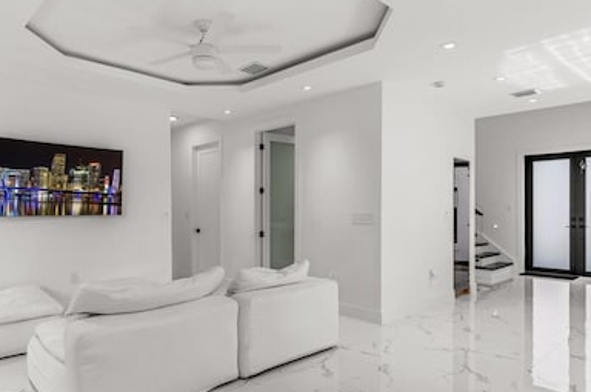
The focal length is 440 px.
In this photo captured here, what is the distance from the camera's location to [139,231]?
5388 mm

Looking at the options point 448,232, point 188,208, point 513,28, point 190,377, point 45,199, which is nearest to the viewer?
point 190,377

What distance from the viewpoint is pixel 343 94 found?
5.18 m

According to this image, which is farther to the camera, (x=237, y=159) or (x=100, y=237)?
(x=237, y=159)

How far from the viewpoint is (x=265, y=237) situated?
6.37 meters

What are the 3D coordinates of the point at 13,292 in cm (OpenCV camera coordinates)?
(-267, 92, 392)

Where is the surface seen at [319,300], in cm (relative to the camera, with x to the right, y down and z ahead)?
(18, 85, 355)

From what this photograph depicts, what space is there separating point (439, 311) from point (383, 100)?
2522 millimetres

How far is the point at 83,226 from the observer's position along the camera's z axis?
4898 mm

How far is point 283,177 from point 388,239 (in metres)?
2.37

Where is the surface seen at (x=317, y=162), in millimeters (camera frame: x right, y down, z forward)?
(250, -408, 5418)

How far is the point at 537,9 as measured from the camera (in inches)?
124

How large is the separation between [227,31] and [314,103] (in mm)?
2008

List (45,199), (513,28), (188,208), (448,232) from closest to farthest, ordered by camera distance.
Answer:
(513,28) < (45,199) < (448,232) < (188,208)

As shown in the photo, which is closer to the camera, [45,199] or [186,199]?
[45,199]

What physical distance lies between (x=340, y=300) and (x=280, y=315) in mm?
1981

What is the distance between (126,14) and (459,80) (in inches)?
132

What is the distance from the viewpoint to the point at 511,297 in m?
6.12

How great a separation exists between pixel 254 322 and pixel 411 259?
2.72m

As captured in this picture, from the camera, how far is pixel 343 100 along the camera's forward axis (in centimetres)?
518

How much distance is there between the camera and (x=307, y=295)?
3448 mm

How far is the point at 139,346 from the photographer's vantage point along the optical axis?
7.74 feet

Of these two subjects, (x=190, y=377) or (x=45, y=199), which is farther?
(x=45, y=199)
